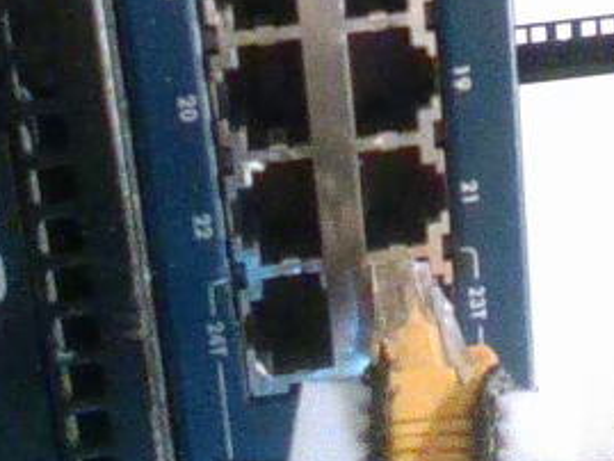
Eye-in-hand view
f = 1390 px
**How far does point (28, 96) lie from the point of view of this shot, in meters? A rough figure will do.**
I'd estimate 0.15 m.

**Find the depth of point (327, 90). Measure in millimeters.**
Close to 157 mm.

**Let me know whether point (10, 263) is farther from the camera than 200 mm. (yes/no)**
No.

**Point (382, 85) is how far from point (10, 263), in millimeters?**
roughly 45 mm

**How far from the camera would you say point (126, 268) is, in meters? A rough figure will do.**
It's about 0.15 m away.

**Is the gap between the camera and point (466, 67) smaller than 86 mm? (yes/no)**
No.

